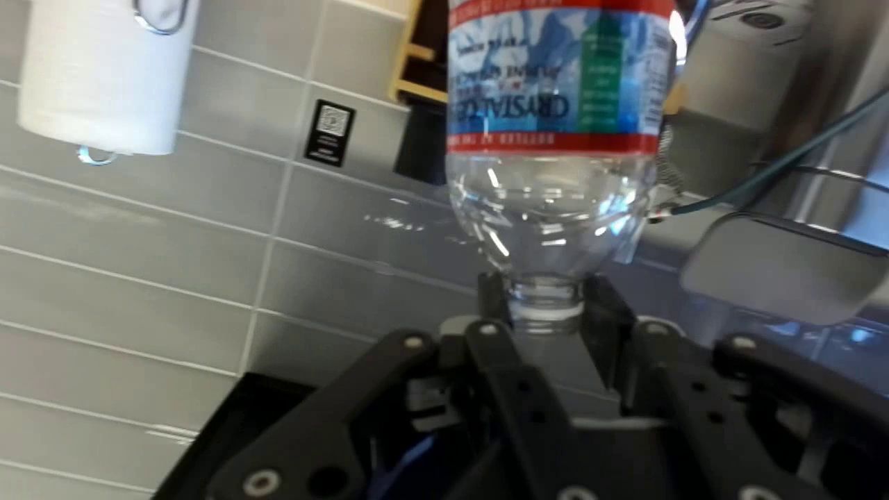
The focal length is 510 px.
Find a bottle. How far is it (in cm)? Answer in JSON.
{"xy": [560, 61], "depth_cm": 12.7}
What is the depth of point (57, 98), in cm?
45.2
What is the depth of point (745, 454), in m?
0.077
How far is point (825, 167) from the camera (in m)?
0.429
